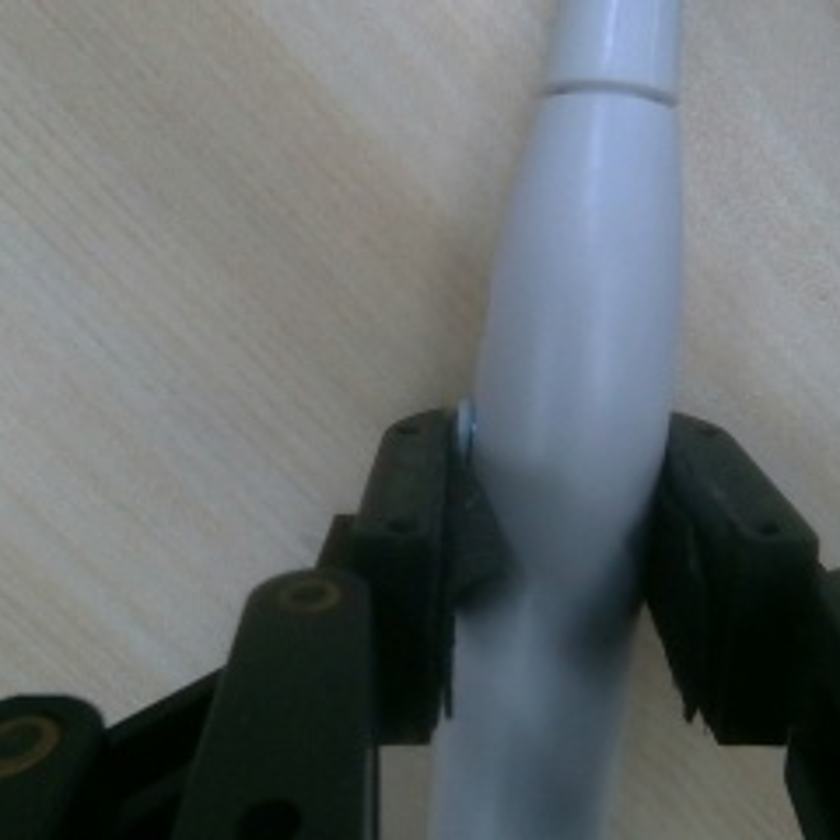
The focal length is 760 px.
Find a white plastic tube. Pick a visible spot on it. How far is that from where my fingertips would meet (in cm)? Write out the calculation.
Where the fingertips would meet: at (538, 463), depth ~ 11.2 cm
White plastic tube: at (575, 386), depth ~ 8.2 cm
Ahead = object depth - fingertip depth = 8.2 - 11.2 = -3.0 cm
Right of the fingertips ~ 0.2 cm
Down from the fingertips ~ -1.0 cm
Total distance = sqrt(ahead**2 + right**2 + down**2) = sqrt((-3.0)**2 + 0.2**2 + (-1.0)**2) = 3.2 cm
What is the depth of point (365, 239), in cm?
10.8
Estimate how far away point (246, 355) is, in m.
0.112
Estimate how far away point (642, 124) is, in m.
0.078
